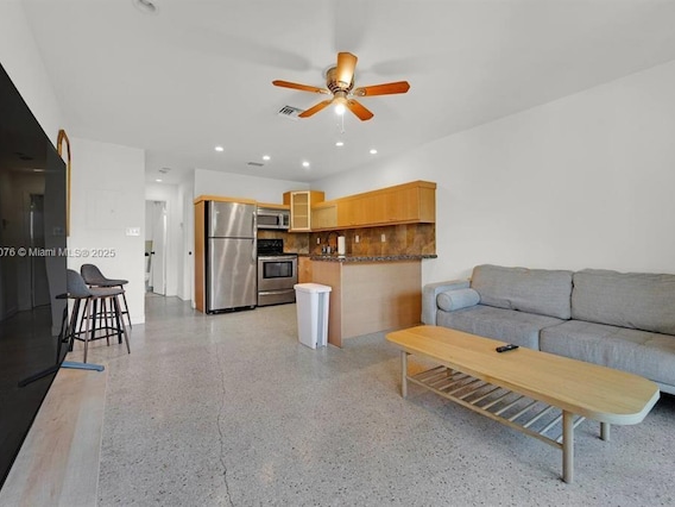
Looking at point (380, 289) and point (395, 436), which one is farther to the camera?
point (380, 289)

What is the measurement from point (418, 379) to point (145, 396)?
6.76 ft

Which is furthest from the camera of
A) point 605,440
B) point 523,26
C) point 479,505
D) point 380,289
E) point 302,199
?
point 302,199

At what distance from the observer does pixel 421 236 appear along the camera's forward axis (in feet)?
15.0

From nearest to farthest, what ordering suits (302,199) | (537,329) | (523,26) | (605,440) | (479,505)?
(479,505) → (605,440) → (523,26) → (537,329) → (302,199)

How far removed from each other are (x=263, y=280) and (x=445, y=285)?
3430 millimetres

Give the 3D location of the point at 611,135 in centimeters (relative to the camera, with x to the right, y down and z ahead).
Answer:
(248, -107, 282)

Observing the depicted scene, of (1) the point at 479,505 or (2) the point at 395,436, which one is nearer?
(1) the point at 479,505

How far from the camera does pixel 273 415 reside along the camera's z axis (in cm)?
204

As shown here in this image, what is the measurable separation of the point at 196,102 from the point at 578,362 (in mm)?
3753

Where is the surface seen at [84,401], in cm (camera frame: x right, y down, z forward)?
(-101, 59, 127)

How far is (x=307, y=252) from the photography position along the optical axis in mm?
6646

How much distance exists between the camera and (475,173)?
12.7ft

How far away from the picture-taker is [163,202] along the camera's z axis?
7.20m

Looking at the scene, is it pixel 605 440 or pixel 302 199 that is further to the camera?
pixel 302 199

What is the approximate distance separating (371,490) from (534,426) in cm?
116

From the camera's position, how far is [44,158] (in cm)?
117

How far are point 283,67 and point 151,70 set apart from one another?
108 centimetres

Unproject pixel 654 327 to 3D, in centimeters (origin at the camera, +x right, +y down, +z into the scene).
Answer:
(236, 55, 232)

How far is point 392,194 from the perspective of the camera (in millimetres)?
4521

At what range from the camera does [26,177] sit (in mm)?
958

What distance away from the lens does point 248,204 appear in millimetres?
5540

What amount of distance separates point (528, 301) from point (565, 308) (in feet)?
0.97
